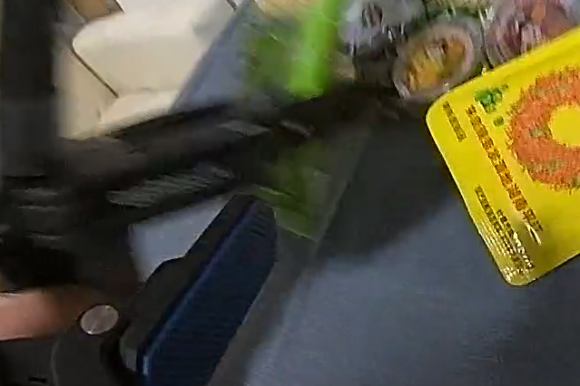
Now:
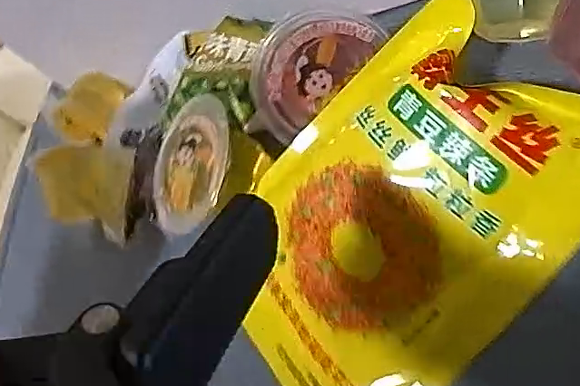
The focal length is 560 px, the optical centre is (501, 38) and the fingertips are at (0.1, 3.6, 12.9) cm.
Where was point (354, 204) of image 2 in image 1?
out of view
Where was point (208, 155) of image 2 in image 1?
[459, 51]
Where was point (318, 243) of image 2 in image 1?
[539, 116]
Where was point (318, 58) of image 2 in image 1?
[532, 14]
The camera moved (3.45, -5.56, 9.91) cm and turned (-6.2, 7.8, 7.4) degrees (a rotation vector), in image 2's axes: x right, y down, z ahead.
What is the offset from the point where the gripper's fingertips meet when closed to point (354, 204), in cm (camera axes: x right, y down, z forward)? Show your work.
Same point in image 1: out of view, so can't triangulate
Estimated depth ≈ 13.9 cm
Right of the camera ≈ -3.9 cm
Down from the camera ≈ 4.4 cm
Offset = (right, down, depth) − fingertips = (-3.9, 4.4, 13.9) − (0.1, 3.6, 12.9) = (-4.0, 0.8, 1.0) cm
If I closed now, would that point be between the fingertips? maybe
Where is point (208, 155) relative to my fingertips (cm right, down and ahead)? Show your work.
Same point in image 1: (459, 51)
Lens distortion: too large to triangulate
Estimated depth ≈ 15.9 cm
Right of the camera ≈ -9.4 cm
Down from the camera ≈ 3.7 cm
Offset = (right, down, depth) − fingertips = (-9.4, 3.7, 15.9) − (0.1, 3.6, 12.9) = (-9.5, 0.1, 3.0) cm
If I closed now, would that point be between the fingertips? no
